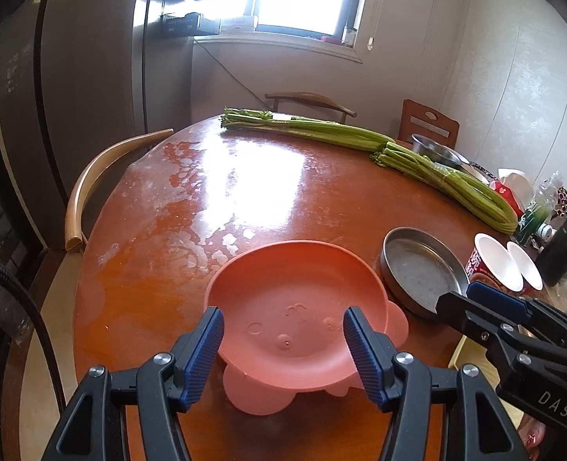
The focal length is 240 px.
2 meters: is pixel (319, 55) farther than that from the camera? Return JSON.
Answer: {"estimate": false}
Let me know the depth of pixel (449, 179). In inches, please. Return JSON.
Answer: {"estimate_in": 17.0}
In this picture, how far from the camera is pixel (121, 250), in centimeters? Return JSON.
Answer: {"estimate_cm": 21.7}
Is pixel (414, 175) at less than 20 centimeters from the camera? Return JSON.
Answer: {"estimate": false}
